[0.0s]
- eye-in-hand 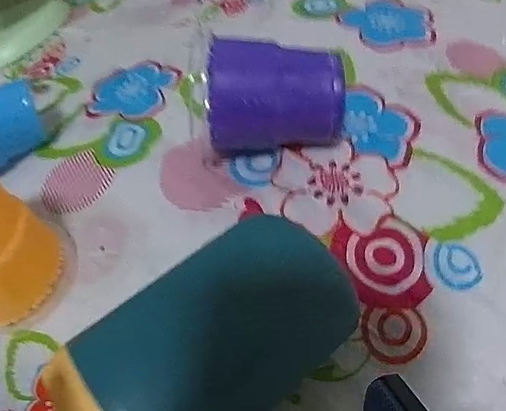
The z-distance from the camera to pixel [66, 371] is 13.2 centimetres.
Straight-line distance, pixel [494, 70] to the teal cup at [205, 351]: 29.3 centimetres.
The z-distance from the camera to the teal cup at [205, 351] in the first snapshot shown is 13.6 centimetres.
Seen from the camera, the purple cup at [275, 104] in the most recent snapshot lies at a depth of 22.7 centimetres.
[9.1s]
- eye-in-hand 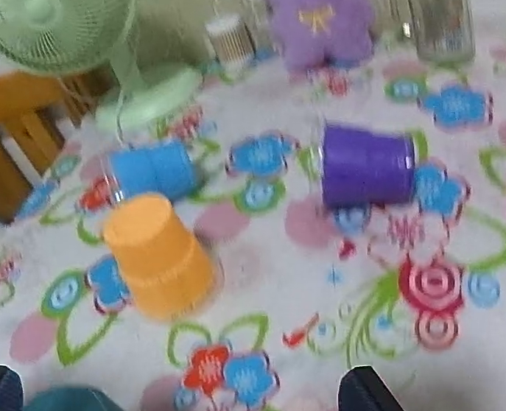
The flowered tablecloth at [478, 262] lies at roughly 29.7 centimetres from the camera.
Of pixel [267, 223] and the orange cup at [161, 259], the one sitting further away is pixel [267, 223].
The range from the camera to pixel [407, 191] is 33.6 centimetres.
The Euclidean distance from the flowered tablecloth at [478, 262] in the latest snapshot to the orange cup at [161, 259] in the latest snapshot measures 22.7 centimetres.
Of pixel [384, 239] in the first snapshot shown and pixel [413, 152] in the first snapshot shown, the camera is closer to pixel [384, 239] in the first snapshot shown.
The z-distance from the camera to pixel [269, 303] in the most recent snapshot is 32.5 centimetres.
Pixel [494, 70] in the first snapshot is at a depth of 29.4 centimetres.
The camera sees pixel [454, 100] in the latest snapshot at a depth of 45.1 centimetres.
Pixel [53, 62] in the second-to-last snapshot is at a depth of 41.0 centimetres.
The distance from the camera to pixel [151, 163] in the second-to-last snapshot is 27.8 centimetres.
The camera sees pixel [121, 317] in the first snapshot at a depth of 14.4 centimetres.
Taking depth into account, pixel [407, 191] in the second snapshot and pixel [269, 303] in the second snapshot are 13.6 centimetres apart.
